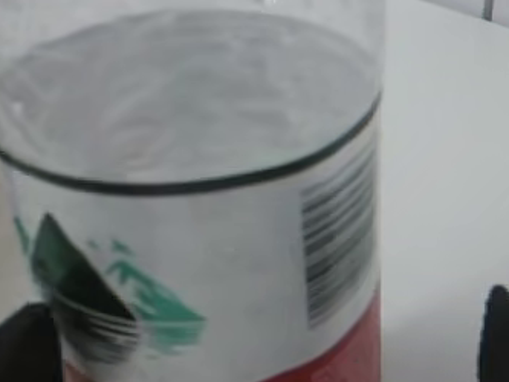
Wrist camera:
Query: Compute the lateral displacement of the bottle at [214, 359] from the center of the fingertips. Give it in meters.
Result: 0.008 m to the left
